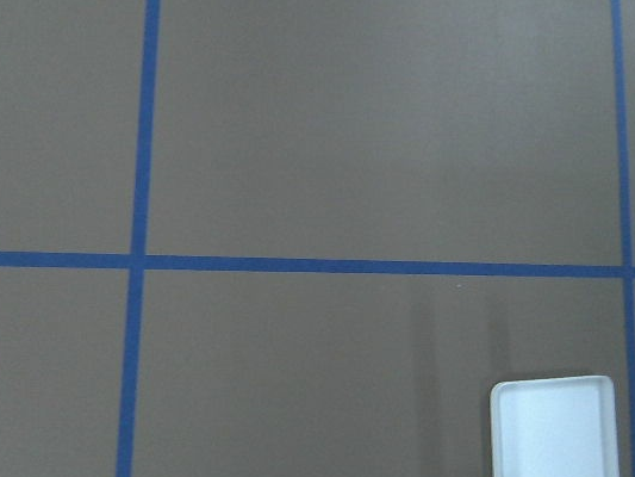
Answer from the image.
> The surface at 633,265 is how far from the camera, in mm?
471 millimetres
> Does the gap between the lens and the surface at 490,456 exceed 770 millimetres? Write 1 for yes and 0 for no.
0
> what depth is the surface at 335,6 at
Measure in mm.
440 millimetres
